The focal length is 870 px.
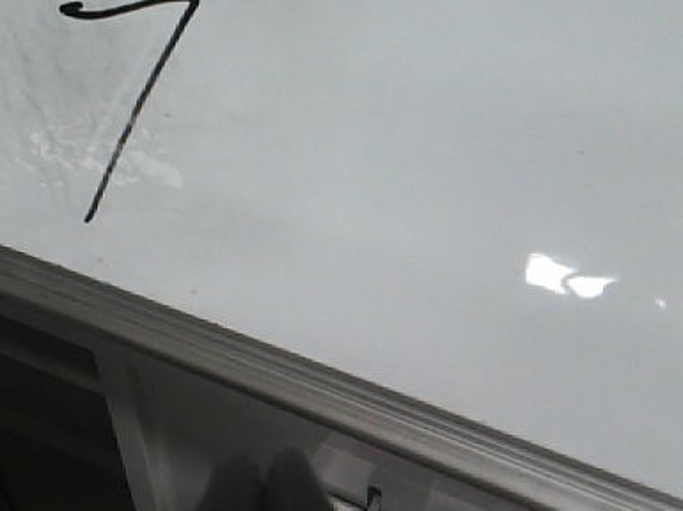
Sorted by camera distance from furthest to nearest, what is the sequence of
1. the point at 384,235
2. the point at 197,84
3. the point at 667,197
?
the point at 197,84 > the point at 384,235 > the point at 667,197

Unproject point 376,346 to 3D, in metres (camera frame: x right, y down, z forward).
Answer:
(0.012, 0.031, 0.296)

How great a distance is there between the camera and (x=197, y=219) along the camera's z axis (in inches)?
12.45

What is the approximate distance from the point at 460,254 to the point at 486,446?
6.2 centimetres

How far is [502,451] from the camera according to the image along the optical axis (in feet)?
0.923

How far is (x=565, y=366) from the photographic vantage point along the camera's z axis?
277 mm

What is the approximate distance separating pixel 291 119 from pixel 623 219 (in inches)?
4.44

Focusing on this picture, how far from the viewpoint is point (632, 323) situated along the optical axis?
0.887 feet

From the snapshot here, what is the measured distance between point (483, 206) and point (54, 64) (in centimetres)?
17.6

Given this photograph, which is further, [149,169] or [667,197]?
[149,169]

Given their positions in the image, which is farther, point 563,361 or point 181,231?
point 181,231

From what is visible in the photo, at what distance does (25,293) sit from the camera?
0.335 metres

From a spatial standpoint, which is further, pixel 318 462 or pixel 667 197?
pixel 318 462

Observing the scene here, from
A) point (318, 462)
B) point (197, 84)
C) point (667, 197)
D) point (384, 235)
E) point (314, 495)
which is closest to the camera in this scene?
point (314, 495)

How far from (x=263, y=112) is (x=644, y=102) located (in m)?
0.123

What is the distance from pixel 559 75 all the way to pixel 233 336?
0.459 ft

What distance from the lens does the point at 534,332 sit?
27.9 cm

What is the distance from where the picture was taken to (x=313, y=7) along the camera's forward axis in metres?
0.300

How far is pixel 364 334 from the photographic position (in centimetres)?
29.7

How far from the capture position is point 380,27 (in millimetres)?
293

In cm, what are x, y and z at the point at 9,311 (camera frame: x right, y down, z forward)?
(-14.1, 2.4, 36.0)

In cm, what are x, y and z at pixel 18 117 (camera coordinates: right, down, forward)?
(-12.9, -5.5, 34.0)

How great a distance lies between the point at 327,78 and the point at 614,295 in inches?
4.59
